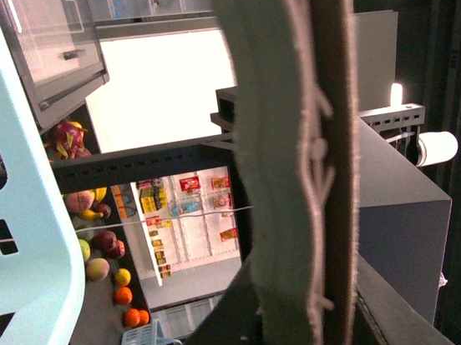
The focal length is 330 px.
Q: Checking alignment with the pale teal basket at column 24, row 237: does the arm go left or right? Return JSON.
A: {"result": "left"}
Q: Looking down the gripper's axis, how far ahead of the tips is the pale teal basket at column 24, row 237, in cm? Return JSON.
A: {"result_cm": 7.7}
